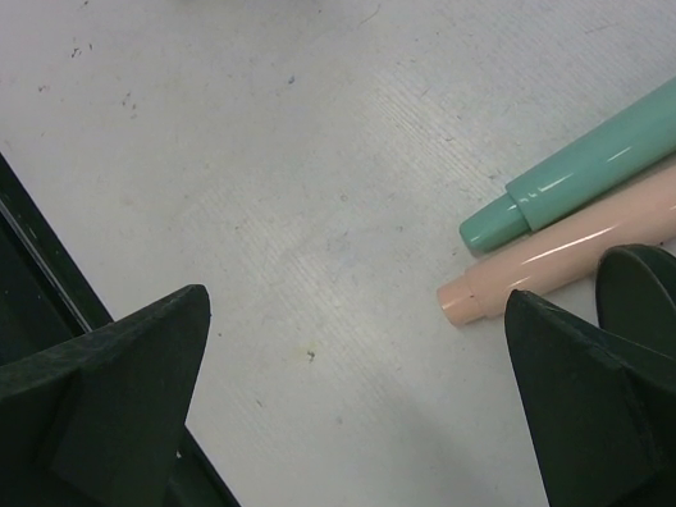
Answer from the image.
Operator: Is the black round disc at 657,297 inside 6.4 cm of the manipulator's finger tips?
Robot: no
